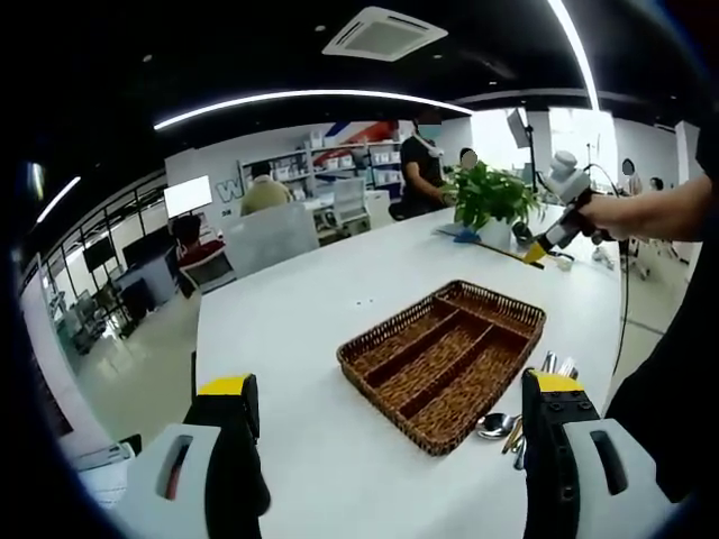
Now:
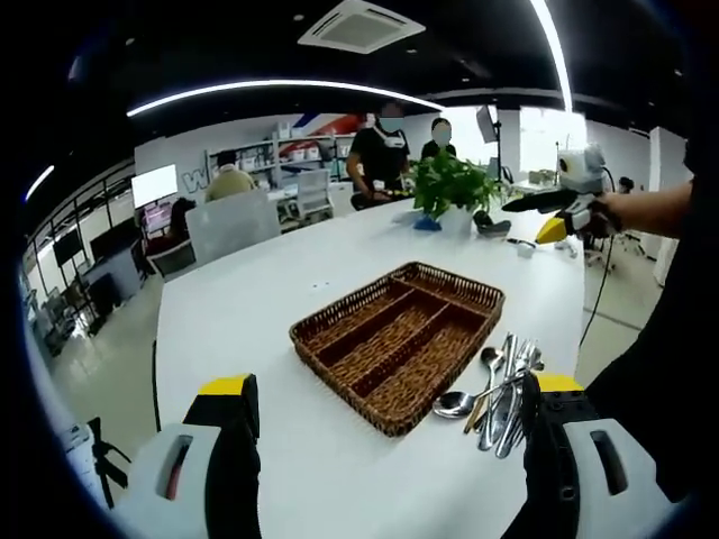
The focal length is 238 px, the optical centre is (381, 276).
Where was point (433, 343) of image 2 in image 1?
[476, 364]
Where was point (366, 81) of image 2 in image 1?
[394, 88]
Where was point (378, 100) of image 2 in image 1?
[408, 107]
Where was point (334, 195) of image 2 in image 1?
[370, 204]
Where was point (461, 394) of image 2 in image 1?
[502, 416]
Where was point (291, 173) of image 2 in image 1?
[326, 181]
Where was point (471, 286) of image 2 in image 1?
[513, 305]
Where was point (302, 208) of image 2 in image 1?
[339, 217]
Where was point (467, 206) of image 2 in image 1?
[507, 218]
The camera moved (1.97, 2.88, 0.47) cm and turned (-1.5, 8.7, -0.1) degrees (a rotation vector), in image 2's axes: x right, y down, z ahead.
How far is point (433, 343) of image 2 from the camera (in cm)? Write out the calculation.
In image 1: (476, 364)
Lens distortion: too large to triangulate
Estimated depth: about 40.4 cm
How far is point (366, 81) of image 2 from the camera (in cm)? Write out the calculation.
In image 1: (394, 88)
Lens distortion: too large to triangulate
Estimated depth: about 342.9 cm
